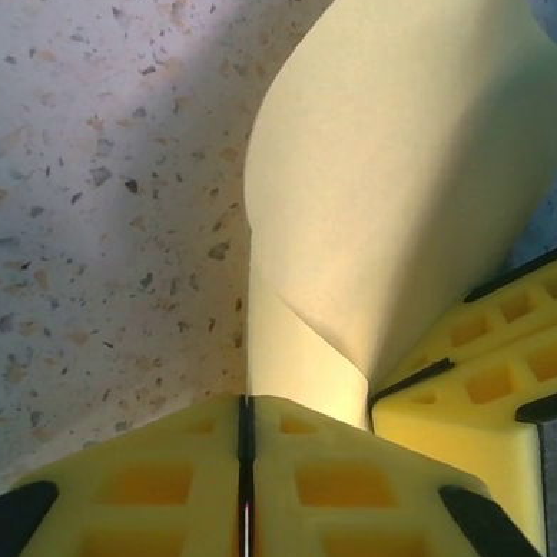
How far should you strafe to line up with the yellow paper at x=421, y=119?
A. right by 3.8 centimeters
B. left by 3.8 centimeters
A
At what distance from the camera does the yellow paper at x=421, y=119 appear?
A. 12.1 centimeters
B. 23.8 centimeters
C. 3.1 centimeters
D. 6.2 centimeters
A
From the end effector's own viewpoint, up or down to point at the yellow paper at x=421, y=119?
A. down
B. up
B
